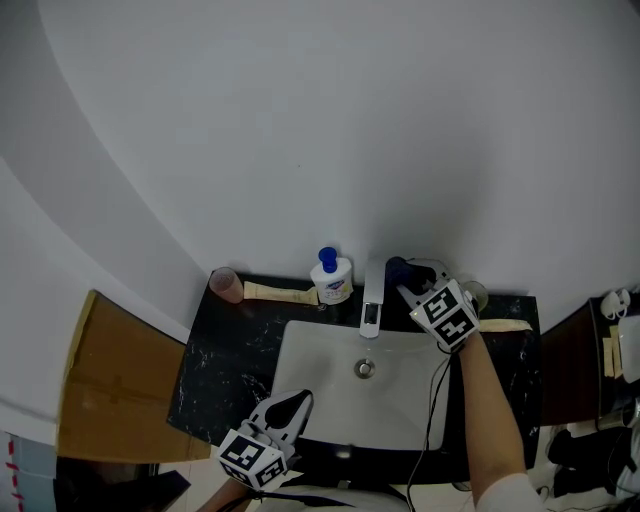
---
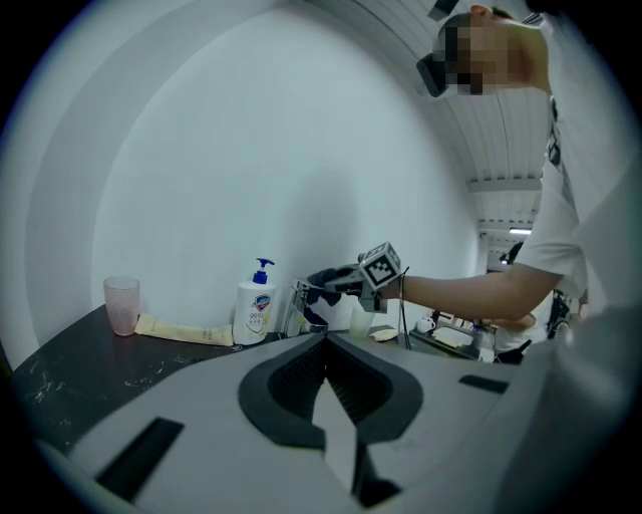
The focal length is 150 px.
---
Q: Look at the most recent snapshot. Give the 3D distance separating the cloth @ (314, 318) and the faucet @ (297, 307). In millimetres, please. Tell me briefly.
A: Around 61 mm.
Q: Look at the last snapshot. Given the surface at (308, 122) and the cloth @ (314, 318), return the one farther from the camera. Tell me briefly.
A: Looks like the surface at (308, 122).
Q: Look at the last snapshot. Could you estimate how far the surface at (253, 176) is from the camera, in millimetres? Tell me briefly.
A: Its depth is about 348 mm.
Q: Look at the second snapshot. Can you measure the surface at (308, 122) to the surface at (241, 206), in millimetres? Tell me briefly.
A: ~358 mm
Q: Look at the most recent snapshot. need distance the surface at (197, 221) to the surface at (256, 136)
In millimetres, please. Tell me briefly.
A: Looks like 277 mm.
